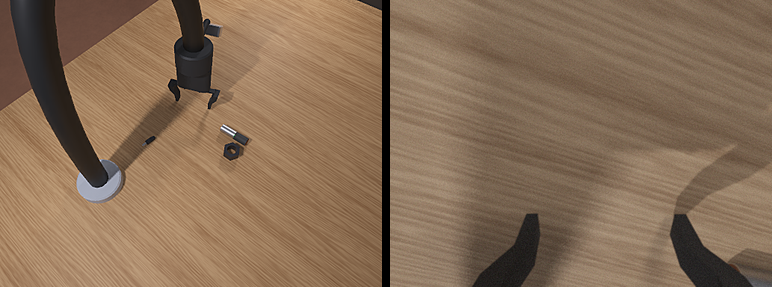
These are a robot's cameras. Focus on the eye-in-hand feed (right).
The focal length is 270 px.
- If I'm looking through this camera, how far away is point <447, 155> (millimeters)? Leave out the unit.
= 131
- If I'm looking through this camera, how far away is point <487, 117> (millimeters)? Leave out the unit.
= 120
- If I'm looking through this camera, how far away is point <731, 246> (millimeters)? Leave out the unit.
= 168
